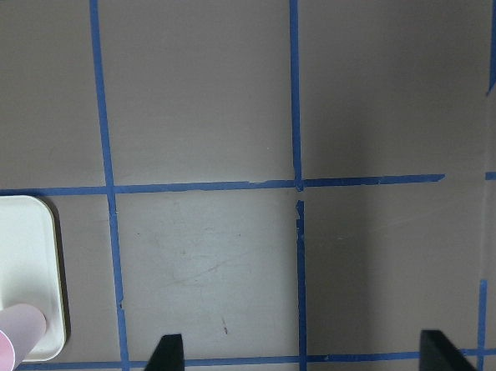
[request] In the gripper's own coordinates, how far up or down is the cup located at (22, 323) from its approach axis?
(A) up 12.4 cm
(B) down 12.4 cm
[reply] B
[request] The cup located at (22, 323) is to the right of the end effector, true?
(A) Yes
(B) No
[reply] B
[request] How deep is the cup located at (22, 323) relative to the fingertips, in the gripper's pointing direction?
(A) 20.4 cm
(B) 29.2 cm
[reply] B
